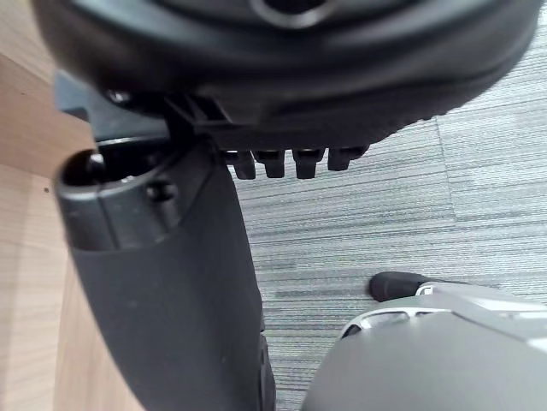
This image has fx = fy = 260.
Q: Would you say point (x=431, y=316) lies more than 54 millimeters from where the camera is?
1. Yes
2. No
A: 1
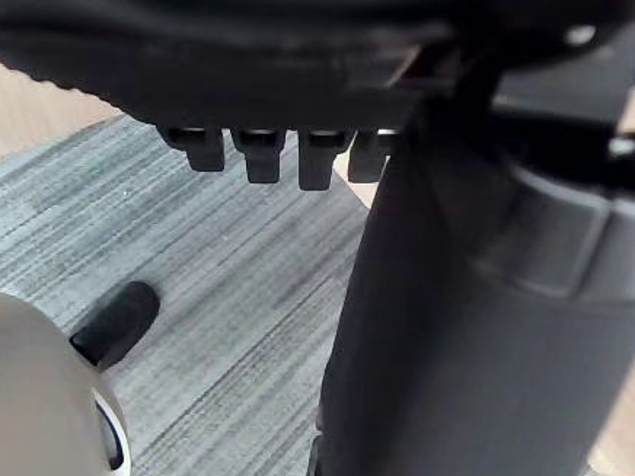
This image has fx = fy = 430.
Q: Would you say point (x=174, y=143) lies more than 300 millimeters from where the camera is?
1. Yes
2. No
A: 2
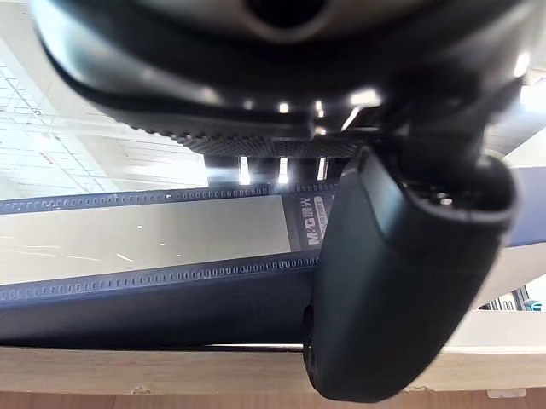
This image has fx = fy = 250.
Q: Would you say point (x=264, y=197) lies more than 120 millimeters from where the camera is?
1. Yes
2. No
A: 2
